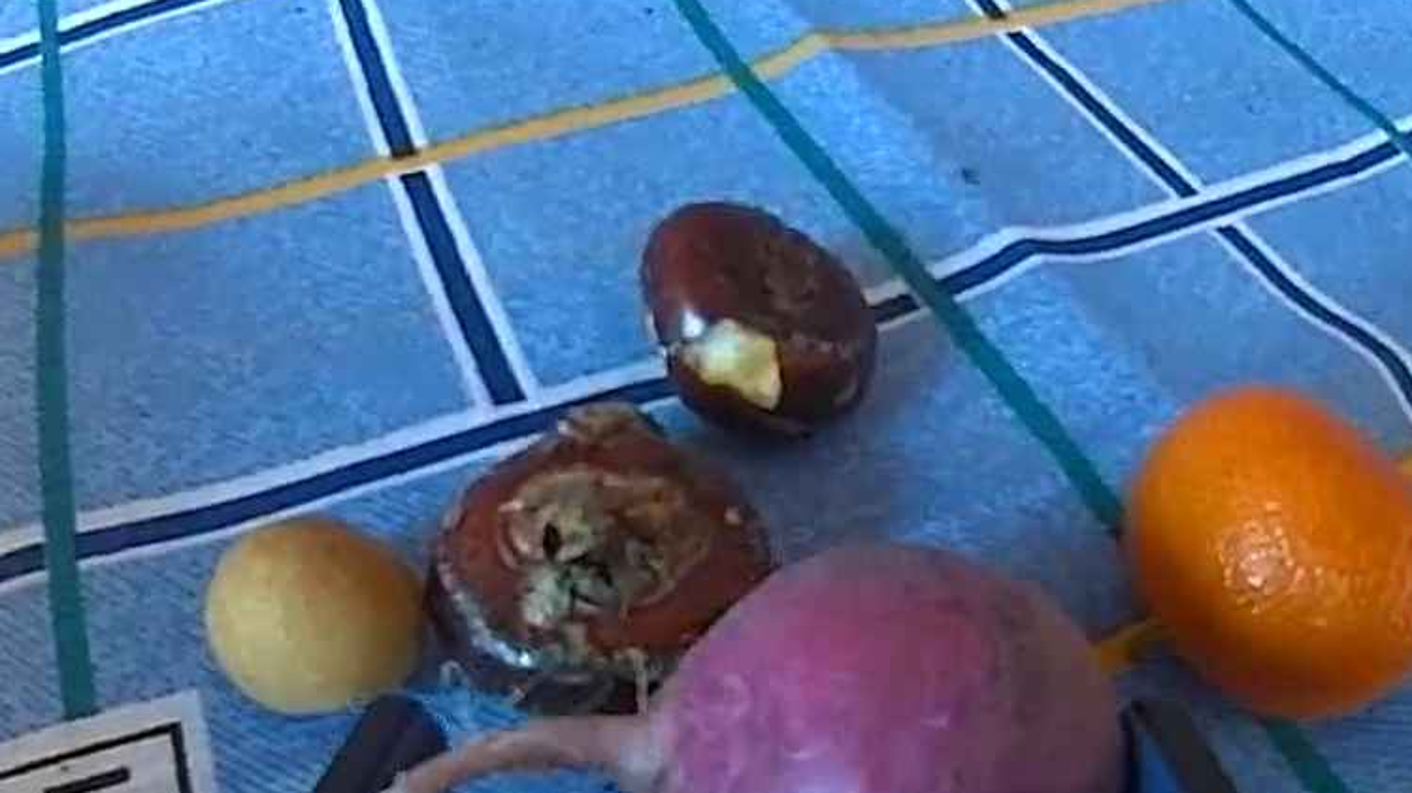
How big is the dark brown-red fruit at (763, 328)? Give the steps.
Physical size ≈ 3.9 cm
Edge pixels: (715, 202), (804, 432)
Size in the image = √((804 - 715)² + (432 - 202)²) = 247 px
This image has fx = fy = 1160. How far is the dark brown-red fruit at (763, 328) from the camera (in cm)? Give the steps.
Depth = focal length · physical size / size in the image = 1160 · 3.9 / 247 = 18.3 cm
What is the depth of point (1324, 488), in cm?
13.3
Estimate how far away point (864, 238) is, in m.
0.221
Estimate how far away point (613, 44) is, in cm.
26.2
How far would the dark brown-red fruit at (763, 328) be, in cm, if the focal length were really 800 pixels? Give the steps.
Depth = focal length · physical size / size in the image = 800 · 3.9 / 247 = 12.6 cm
